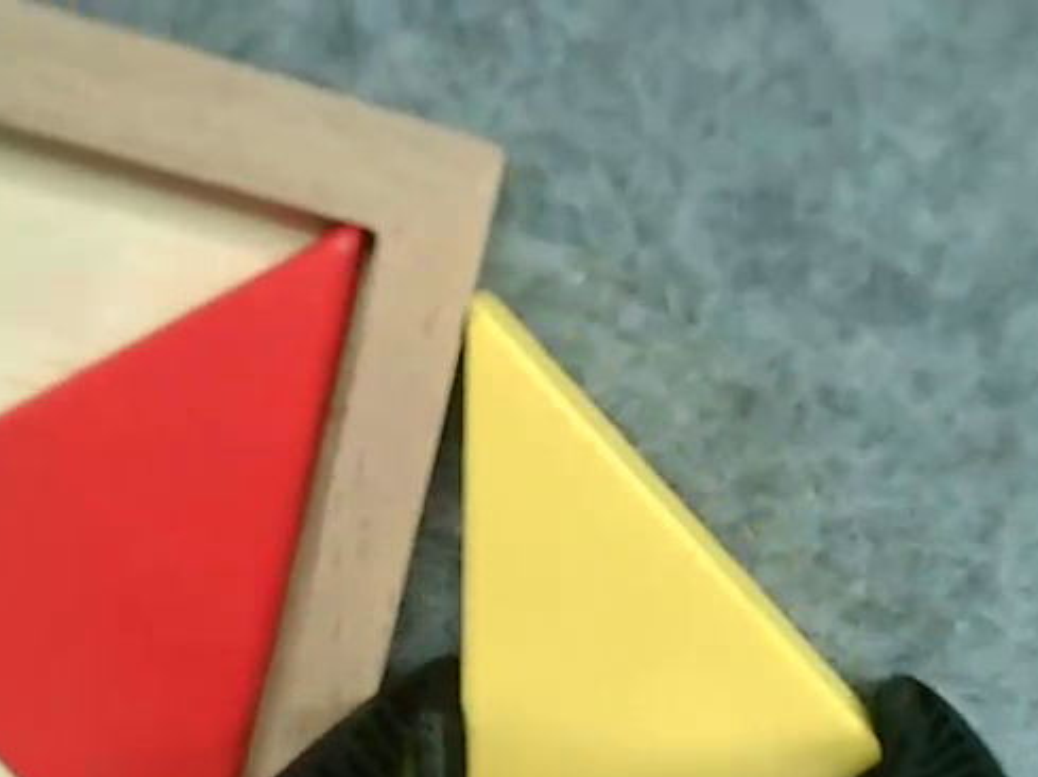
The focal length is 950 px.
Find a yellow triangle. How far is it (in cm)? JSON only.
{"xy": [652, 716], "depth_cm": 10.3}
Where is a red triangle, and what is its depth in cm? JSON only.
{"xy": [85, 557], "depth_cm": 10.0}
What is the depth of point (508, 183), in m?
0.093
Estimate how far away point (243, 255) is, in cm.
9.4
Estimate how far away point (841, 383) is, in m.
0.101
